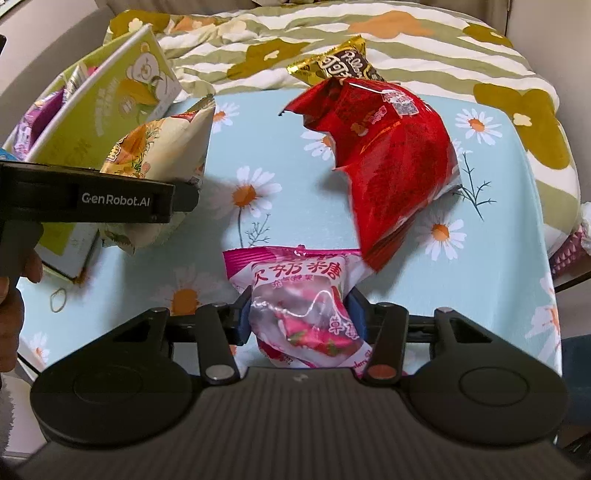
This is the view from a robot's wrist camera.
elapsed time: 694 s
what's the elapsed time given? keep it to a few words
694 s
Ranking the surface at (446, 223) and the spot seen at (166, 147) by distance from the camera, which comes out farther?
the surface at (446, 223)
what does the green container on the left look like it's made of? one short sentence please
it looks like it's made of printed cardboard.
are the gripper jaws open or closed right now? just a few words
closed around something
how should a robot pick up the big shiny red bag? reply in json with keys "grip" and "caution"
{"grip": "pinch a crumpled edge of the bag gently", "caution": "don't squeeze hard, the bag could tear or its contents could get crushed"}
